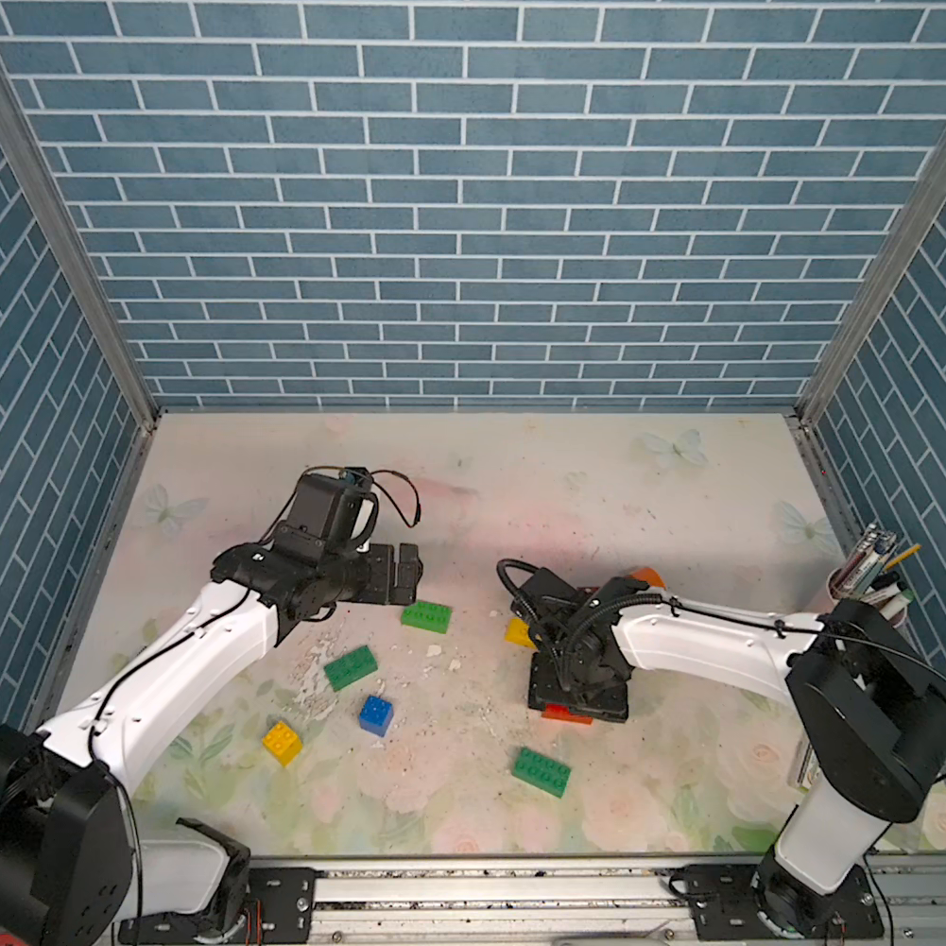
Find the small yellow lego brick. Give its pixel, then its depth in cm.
(285, 745), 83.3 cm
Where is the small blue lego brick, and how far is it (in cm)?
(376, 714), 85.6 cm
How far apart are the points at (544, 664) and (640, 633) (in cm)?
22.9
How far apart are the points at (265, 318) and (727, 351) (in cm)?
77.0
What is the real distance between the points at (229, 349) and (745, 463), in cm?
89.5
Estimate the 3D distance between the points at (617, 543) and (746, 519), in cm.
21.7
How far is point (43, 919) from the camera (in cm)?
41.3
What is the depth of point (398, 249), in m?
1.025
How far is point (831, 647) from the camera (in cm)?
51.7
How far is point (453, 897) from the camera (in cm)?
77.2
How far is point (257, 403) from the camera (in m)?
1.269
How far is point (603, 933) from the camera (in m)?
0.747
